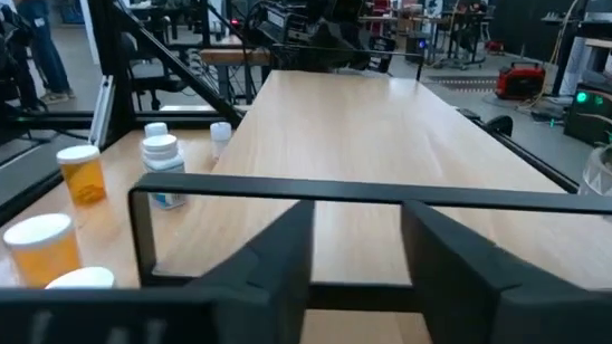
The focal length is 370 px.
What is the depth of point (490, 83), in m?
4.075
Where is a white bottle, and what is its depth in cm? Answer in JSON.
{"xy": [163, 160], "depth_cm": 42.9}
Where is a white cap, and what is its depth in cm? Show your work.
Location: (88, 277)
Opposite edges: (57, 278), (114, 277)
Span in pixels = sqrt((114 - 57)^2 + (278 - 277)^2) = 57 px
Physical span: about 3.4 cm
Distance from the camera = focal length * physical span / span in pixels = 370 * 3.4 / 57 = 22.1 cm
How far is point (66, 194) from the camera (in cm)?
48.1
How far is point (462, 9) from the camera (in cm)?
406.7
